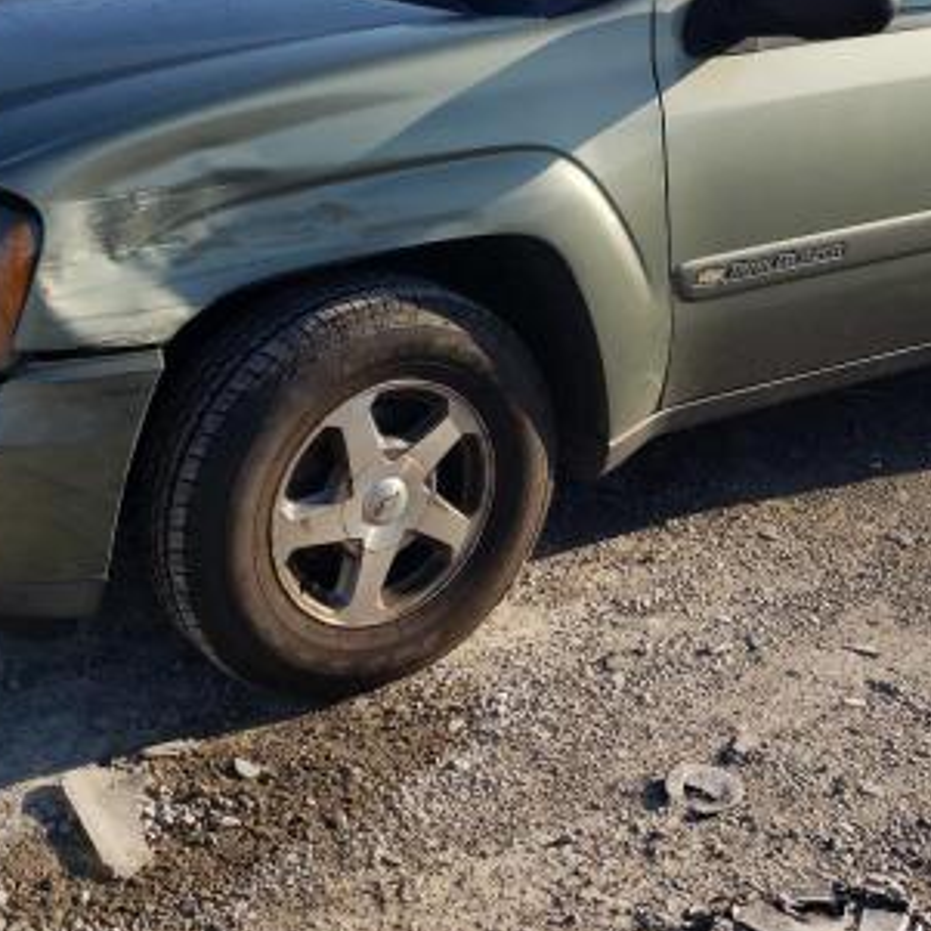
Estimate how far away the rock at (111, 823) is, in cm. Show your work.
Edges: (83, 766), (139, 874)
True span ~ 20.7 cm
Span in pixels = sqrt((139 - 83)**2 + (874 - 766)**2) = 122 px
Focal length ~ 1660 px
Distance = focal length * true span / span in pixels = 1660 * 20.7 / 122 = 281.7 cm
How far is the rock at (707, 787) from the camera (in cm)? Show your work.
Edges: (661, 789), (744, 789)
True span ~ 14.7 cm
Span in pixels = 744 - 661 = 83 px
Distance = focal length * true span / span in pixels = 1660 * 14.7 / 83 = 294.0 cm
